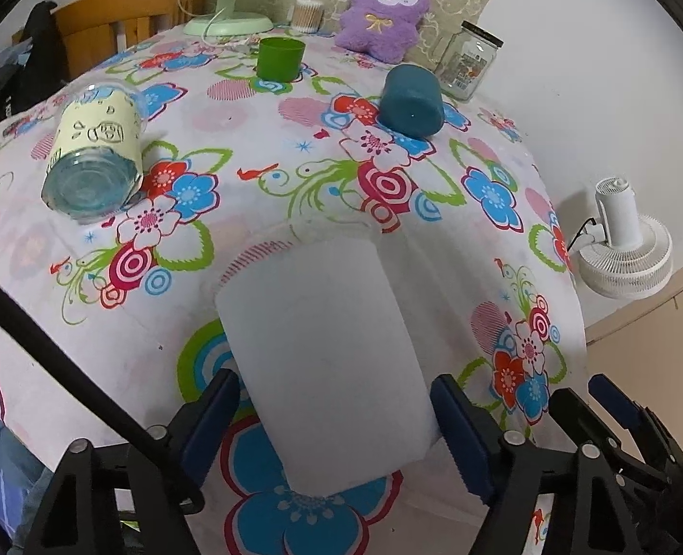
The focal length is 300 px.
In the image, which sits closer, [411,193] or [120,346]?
[120,346]

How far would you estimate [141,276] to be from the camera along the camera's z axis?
0.439 feet

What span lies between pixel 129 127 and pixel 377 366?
0.611ft

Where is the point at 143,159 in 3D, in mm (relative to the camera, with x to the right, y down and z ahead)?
(-148, -92, 174)

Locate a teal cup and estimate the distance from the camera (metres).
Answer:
(411, 99), 0.237 metres

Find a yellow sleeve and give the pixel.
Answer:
[94, 152]

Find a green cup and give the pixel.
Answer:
(280,58)

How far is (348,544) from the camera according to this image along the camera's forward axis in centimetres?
9.5

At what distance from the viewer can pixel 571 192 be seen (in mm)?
590

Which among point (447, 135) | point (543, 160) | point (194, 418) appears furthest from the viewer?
point (543, 160)

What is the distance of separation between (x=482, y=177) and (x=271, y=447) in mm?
307

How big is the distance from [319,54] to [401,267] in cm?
38.7

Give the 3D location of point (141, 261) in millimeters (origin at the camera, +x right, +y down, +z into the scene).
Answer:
(-111, -11, 138)

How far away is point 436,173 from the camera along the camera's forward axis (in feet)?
0.825

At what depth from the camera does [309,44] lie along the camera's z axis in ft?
1.248

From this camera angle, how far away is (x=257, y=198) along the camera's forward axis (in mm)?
180

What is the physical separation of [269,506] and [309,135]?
25.6 centimetres

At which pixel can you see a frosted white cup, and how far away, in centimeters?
(325, 354), 9.0 centimeters

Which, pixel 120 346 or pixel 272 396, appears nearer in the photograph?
pixel 272 396

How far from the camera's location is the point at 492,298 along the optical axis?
0.194m

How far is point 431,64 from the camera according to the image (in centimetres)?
46.6
